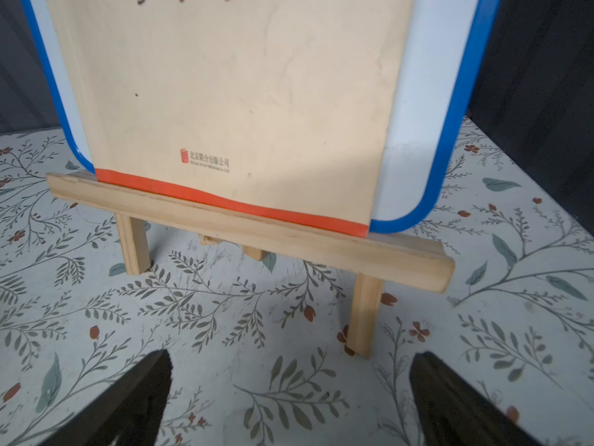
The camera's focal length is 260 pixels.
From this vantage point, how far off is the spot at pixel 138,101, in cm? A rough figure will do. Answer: 12 cm
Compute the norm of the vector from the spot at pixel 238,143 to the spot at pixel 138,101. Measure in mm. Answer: 56 mm
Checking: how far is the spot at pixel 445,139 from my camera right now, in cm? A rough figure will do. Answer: 10 cm
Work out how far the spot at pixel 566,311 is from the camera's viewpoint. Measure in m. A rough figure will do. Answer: 0.19 m
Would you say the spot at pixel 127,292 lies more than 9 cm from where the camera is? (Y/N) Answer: Y
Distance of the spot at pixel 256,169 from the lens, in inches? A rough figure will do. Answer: 5 in
